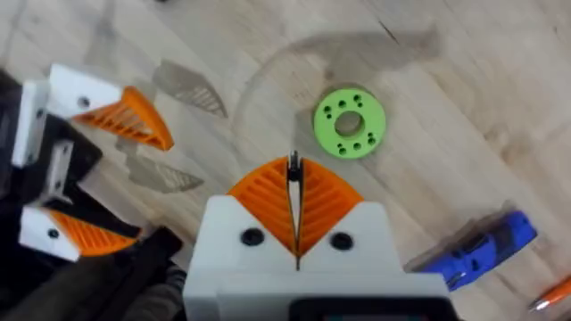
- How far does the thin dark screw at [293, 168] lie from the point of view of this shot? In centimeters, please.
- 19.0 cm
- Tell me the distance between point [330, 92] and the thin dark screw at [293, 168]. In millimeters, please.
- 245 mm
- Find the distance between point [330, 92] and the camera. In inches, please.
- 16.3 in
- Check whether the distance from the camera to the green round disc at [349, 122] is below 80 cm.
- Yes
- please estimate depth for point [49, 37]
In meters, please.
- 0.411 m
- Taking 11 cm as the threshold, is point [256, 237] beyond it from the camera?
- Yes
